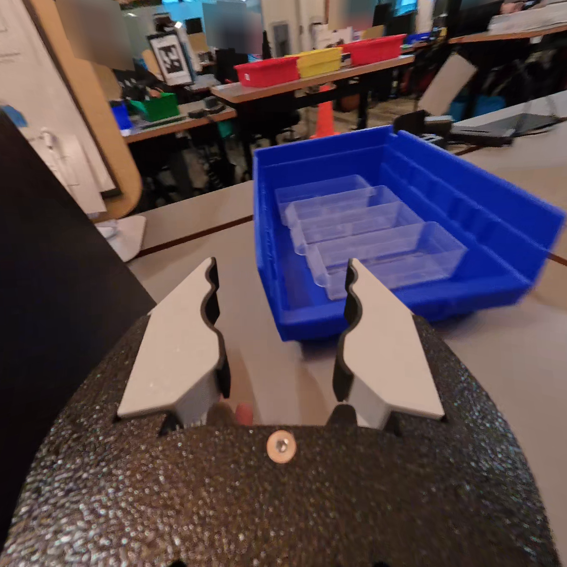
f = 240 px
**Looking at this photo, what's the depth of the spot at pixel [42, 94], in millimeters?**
Estimated at 259 mm.

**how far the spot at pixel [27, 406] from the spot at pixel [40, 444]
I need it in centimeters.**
Roughly 1.5 cm.

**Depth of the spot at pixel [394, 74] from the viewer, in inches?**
166.9 in.

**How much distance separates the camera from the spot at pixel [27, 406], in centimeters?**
8.6 cm, roughly.

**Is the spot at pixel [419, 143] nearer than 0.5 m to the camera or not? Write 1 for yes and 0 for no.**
1

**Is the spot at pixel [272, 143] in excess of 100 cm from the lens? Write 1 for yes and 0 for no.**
1

